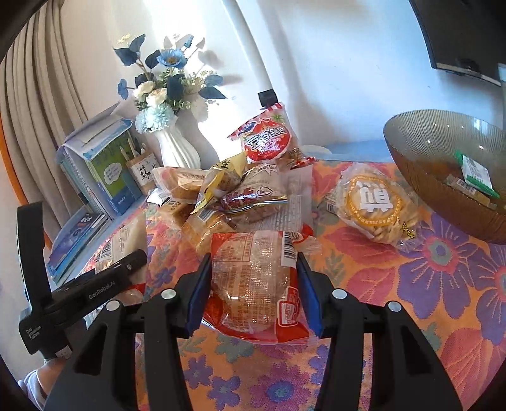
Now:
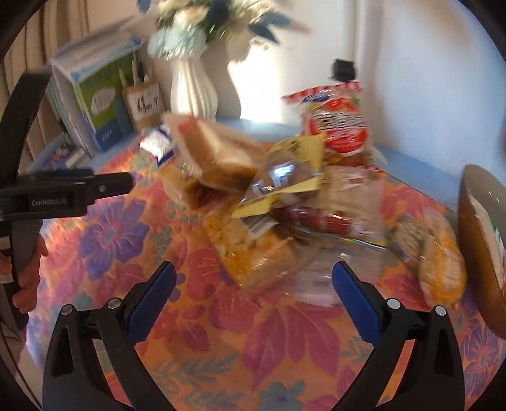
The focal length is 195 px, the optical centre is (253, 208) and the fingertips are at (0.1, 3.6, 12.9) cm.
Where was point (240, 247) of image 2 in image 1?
[198, 231]
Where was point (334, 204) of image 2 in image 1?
[245, 186]
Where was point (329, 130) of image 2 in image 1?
[258, 147]
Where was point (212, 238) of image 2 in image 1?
[186, 234]
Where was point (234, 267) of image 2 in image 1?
[194, 243]
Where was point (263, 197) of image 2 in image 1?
[204, 197]
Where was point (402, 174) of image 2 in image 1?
[348, 156]
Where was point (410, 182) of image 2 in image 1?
[355, 159]
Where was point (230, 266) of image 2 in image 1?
[193, 243]
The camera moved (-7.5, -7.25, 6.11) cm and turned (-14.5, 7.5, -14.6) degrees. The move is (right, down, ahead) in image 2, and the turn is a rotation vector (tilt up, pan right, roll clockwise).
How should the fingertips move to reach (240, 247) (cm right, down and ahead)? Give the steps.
In image 1: (198, 231)
Lens distortion: small
Without the rotation = (198, 231) rotated by (14.5, -7.5, 14.6) degrees = (171, 163)
Parallax in y = 163 - 247 = -84 px
Pixels from centre = 163 - 208 = -45 px
Depth = (focal length * move down - pixels from centre * move ahead) / parallax = (195 * (-7.25) - (-45) * 6.11) / (-84) = (-1413.75 - (-274.95)) / (-84) = -1138.8 / (-84) = 13.6 cm
Right of the camera = (x - centre x) * depth / focal length = (240 - 253) * 13.6 / 195 = -0.9 cm
Down from the camera = (y - centre y) * depth / focal length = (247 - 208) * 13.6 / 195 = 2.7 cm
Offset = (right, down, depth) - fingertips = (-0.9, 2.7, 13.6) - (0.1, 3.6, 12.9) = (-1.0, -0.9, 0.7) cm
Between the fingers? maybe
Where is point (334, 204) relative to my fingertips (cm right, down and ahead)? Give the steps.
In image 1: (245, 186)
Lens distortion: small
Without the rotation = (245, 186) rotated by (14.5, -7.5, 14.6) degrees = (231, 128)
Parallax in x = 231 - 334 = -103 px
Pixels from centre = 231 - 253 = -22 px
Depth = (focal length * move right - pixels from centre * move ahead) / parallax = (195 * (-7.5) - (-22) * 6.11) / (-103) = (-1462.5 - (-134.42)) / (-103) = -1328.08 / (-103) = 12.9 cm
Right of the camera ≈ 5.7 cm
Down from the camera ≈ -0.3 cm
Offset = (right, down, depth) - fingertips = (5.7, -0.3, 12.9) - (0.1, 3.6, 12.9) = (5.6, -3.9, 0.0) cm
Between the fingers? no
